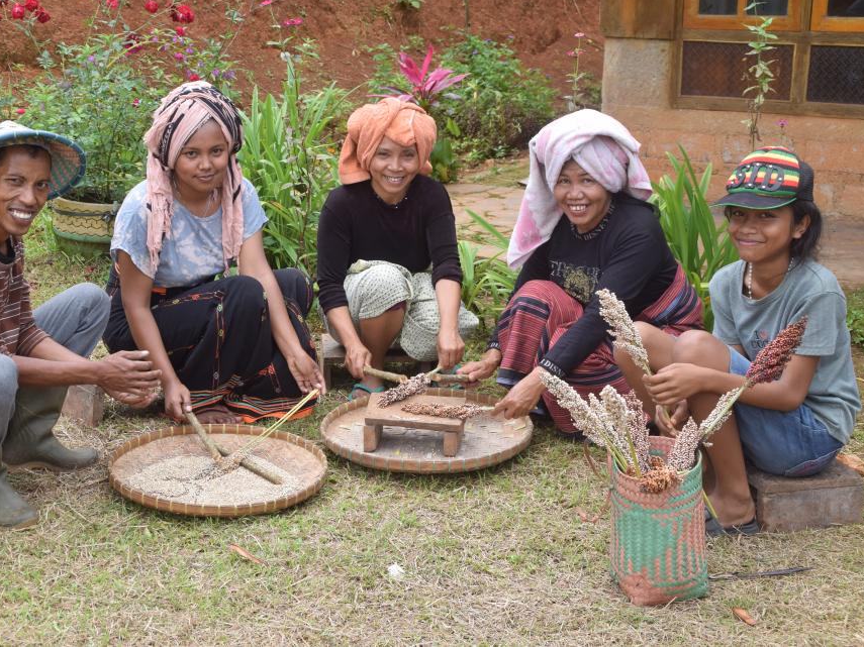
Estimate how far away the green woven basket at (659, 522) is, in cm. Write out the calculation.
Opposite edges: (698, 455), (705, 595)
Real span ≈ 33.0 cm
Span in the image = √((705 - 698)² + (595 - 455)²) = 140 px
Focal length ≈ 1010 px
Distance from the camera = focal length × real span / span in the image = 1010 × 33.0 / 140 = 238.1 cm
